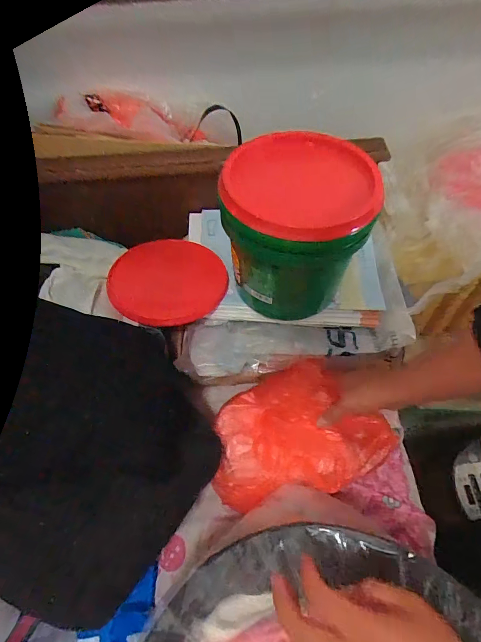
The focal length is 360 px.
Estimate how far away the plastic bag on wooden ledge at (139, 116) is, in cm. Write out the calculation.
Edge pixels: (53, 113), (205, 133)
Real size ≈ 25.6 cm
Size in the image = √((205 - 53)² + (133 - 113)²) = 153 px
Distance = focal length · real size / size in the image = 360 · 25.6 / 153 = 60.2 cm
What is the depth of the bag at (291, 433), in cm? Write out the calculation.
Edge pixels: (234, 511), (382, 415)
Real size ≈ 25.4 cm
Size in the image = √((382 - 234)² + (511 - 415)²) = 176 px
Distance = focal length · real size / size in the image = 360 · 25.4 / 176 = 52.0 cm
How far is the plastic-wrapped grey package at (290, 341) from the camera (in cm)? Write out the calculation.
Edge pixels: (188, 344), (414, 341)
Real size ≈ 33.9 cm
Size in the image = √((414 - 188)² + (344 - 341)²) = 226 px
Distance = focal length · real size / size in the image = 360 · 33.9 / 226 = 54.0 cm
